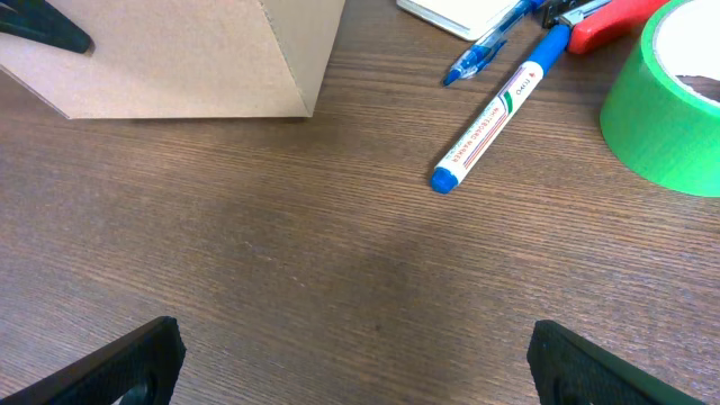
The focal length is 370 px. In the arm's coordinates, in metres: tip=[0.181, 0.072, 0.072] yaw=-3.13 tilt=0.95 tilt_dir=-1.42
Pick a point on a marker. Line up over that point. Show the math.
Marker: at (453, 168)
Spot straight below the gripper: (391, 366)
Gap right in the image ≈ 0.039 m
Gap up in the image ≈ 0.096 m
Image right, in the arm's axes = (cos(yaw), sin(yaw)) = (cos(-3.13), sin(-3.13)) = (-1.000, -0.012)
Image up, in the arm's axes = (-sin(yaw), cos(yaw)) = (0.012, -1.000)
Move = gap right × image right + gap up × image up = 0.039 × (-1.000, -0.012) + 0.096 × (0.012, -1.000) = (-0.038, -0.096) m
New position = tip + move = (0.181, 0.072) + (-0.038, -0.096) = (0.143, -0.024) m
Distance to move = √((-0.038)² + (-0.096)²) = 0.103 m
Lined up already (within 0.02 m)? 0.103 ≥ 0.02, so no
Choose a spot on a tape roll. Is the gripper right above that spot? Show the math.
Tape roll: at (658, 117)
Spot straight below the gripper: (391, 366)
Gap right in the image ≈ 0.130 m
Gap up in the image ≈ 0.098 m
Image right, in the arm's axes = (cos(yaw), sin(yaw)) = (cos(-3.13), sin(-3.13)) = (-1.000, -0.012)
Image up, in the arm's axes = (-sin(yaw), cos(yaw)) = (0.012, -1.000)
Move = gap right × image right + gap up × image up = 0.130 × (-1.000, -0.012) + 0.098 × (0.012, -1.000) = (-0.129, -0.100) m
New position = tip + move = (0.181, 0.072) + (-0.129, -0.100) = (0.052, -0.028) m
Distance to move = √((-0.129)² + (-0.100)²) = 0.163 m
Lined up (within 0.02 m)? 0.163 ≥ 0.02, so no
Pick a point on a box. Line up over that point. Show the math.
Box: at (200, 57)
Spot straight below the gripper: (391, 366)
Gap right in the image ≈ -0.089 m
Gap up in the image ≈ 0.148 m
Image right, in the arm's axes = (cos(yaw), sin(yaw)) = (cos(-3.13), sin(-3.13)) = (-1.000, -0.012)
Image up, in the arm's axes = (-sin(yaw), cos(yaw)) = (0.012, -1.000)
Move = gap right × image right + gap up × image up = -0.089 × (-1.000, -0.012) + 0.148 × (0.012, -1.000) = (0.091, -0.147) m
New position = tip + move = (0.181, 0.072) + (0.091, -0.147) = (0.272, -0.075) m
Distance to move = √(0.091² + (-0.147)²) = 0.173 m
Lined up already (within 0.02 m)? 0.173 ≥ 0.02, so no
